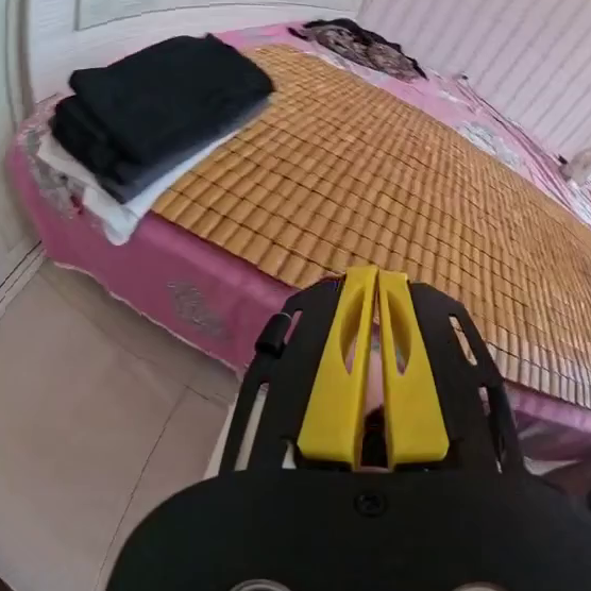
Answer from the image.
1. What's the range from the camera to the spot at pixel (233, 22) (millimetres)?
The range from the camera to the spot at pixel (233, 22) is 689 millimetres.
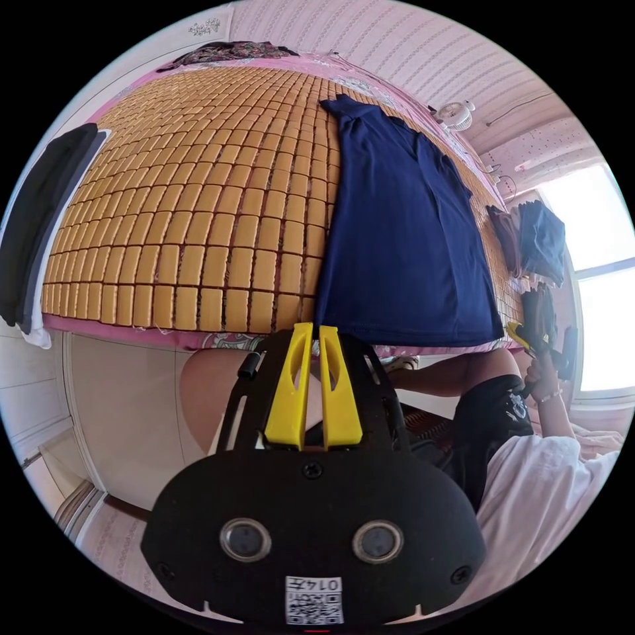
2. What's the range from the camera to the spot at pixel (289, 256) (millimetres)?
The range from the camera to the spot at pixel (289, 256) is 162 millimetres.
